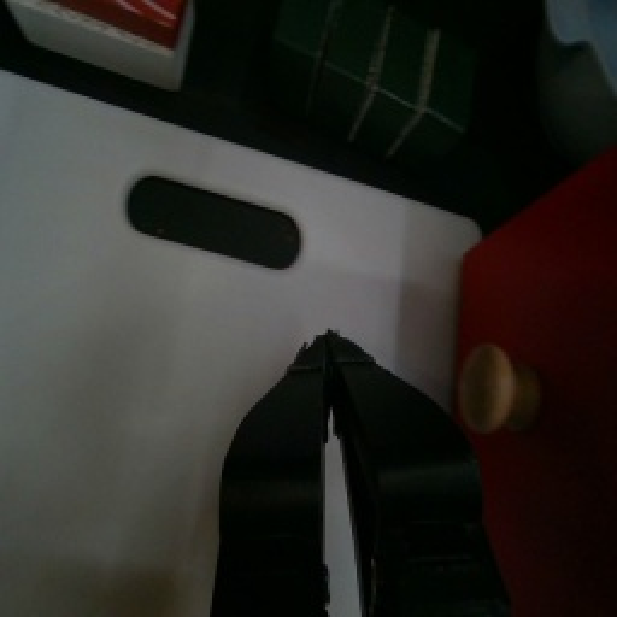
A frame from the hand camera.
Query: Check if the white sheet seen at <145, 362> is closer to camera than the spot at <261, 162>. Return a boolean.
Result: true
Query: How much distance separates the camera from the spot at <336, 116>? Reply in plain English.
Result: Close to 7.2 inches.
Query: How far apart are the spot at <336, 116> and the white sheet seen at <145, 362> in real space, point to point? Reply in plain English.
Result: approx 4.8 inches
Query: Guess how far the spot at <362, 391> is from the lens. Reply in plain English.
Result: Close to 3.9 inches.
